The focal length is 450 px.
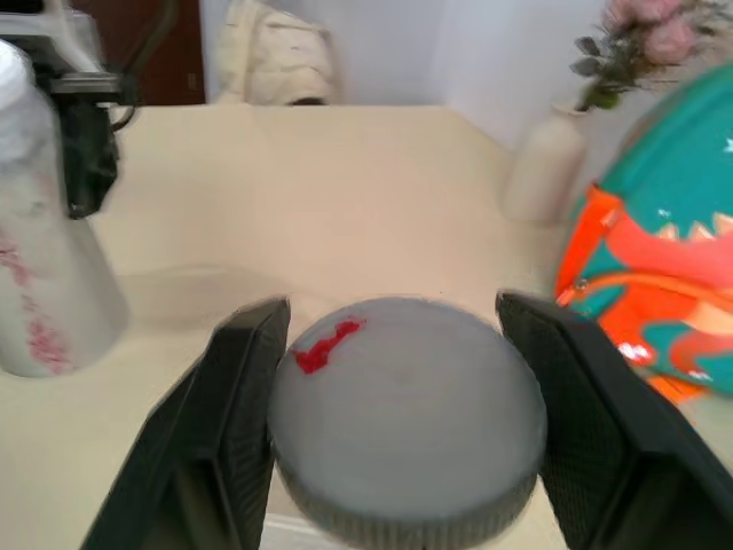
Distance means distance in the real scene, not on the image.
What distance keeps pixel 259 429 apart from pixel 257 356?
1.2 centimetres

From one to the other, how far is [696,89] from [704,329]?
180 mm

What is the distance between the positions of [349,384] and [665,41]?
0.516m

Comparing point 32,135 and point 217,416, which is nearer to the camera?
point 217,416

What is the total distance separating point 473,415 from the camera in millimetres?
74

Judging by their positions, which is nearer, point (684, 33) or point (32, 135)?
point (32, 135)

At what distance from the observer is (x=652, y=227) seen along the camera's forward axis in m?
0.355

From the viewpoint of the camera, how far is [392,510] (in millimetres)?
64

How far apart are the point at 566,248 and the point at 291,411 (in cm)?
38.9

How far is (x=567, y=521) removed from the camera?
72 millimetres

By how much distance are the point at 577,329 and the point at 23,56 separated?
230 millimetres

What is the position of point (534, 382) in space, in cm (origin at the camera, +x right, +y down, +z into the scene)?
(3.2, 2.0, 8.1)

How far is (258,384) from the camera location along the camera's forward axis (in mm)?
77

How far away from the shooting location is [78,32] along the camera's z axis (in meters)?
0.204

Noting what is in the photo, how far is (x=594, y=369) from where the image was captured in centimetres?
6.7

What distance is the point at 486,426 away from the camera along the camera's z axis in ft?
0.238

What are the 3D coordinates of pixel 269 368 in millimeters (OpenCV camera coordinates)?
(-17, 18, 85)

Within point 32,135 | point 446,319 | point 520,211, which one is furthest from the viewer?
point 520,211

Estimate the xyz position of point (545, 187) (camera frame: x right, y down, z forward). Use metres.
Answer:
(0.226, -0.099, 0.548)

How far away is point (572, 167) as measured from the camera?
1.753 ft

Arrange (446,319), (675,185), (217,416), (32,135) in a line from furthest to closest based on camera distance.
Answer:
(675,185), (32,135), (446,319), (217,416)

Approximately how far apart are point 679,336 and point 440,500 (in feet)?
1.246

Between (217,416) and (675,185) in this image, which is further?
(675,185)
